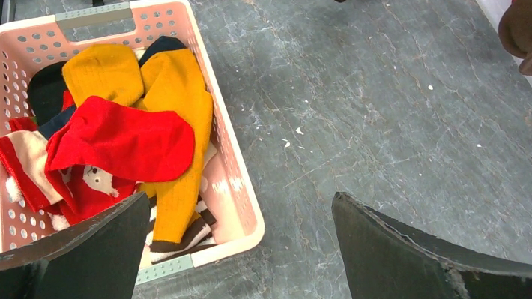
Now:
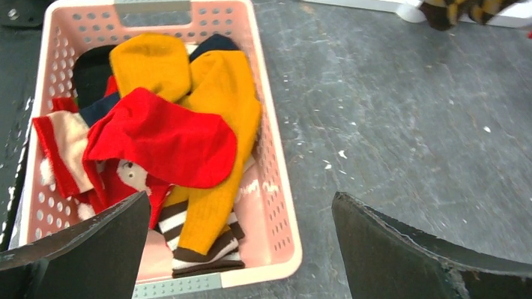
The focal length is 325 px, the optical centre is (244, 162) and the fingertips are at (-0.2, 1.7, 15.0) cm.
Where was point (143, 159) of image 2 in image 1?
[104, 162]
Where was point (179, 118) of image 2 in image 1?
[134, 119]
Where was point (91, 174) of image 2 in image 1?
[56, 185]
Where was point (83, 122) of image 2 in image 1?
[43, 138]
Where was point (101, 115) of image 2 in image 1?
[59, 128]
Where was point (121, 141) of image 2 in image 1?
[80, 148]
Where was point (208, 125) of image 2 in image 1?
[164, 122]
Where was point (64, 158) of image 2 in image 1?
[29, 174]
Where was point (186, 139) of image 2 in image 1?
[143, 138]
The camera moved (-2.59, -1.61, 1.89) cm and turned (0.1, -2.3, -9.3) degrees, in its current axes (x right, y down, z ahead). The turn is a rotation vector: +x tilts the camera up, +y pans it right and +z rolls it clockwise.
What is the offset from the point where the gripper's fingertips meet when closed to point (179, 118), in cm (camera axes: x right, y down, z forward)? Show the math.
Same point in image 1: (134, 119)
Lens distortion: small
Corrected for the turn = (134, 119) rotated by (-0.1, 2.3, 9.3) degrees = (157, 104)
Shift in x = 157 - 179 = -22 px
Pixels from centre = 157 - 244 = -87 px
Depth = (focal length · move right - pixels from centre · move ahead) / shift = (325 · (-2.59) - (-87) · 1.89) / (-22) = (-841.75 - (-164.43)) / (-22) = -677.32 / (-22) = 30.8 cm
Right of the camera = (x - centre x) · depth / focal length = (179 - 244) · 30.8 / 325 = -6.2 cm
Down from the camera = (y - centre y) · depth / focal length = (118 - 162) · 30.8 / 325 = -4.2 cm
Offset = (right, down, depth) - fingertips = (-6.2, -4.2, 30.8) - (-0.2, 1.7, 15.0) = (-6.0, -5.9, 15.8) cm
Between the fingers? no
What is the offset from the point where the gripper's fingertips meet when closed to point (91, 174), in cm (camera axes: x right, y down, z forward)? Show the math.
Same point in image 1: (56, 185)
Lens distortion: small
Corrected for the turn = (56, 185) rotated by (-0.1, 2.3, 9.3) degrees = (72, 156)
Shift in x = 72 - 91 = -19 px
Pixels from centre = 72 - 244 = -172 px
Depth = (focal length · move right - pixels from centre · move ahead) / shift = (325 · (-2.59) - (-172) · 1.89) / (-19) = (-841.75 - (-325.08)) / (-19) = -516.67 / (-19) = 27.2 cm
Right of the camera = (x - centre x) · depth / focal length = (91 - 244) · 27.2 / 325 = -12.8 cm
Down from the camera = (y - centre y) · depth / focal length = (174 - 162) · 27.2 / 325 = 1.0 cm
Offset = (right, down, depth) - fingertips = (-12.8, 1.0, 27.2) - (-0.2, 1.7, 15.0) = (-12.6, -0.7, 12.2) cm
Between the fingers? no
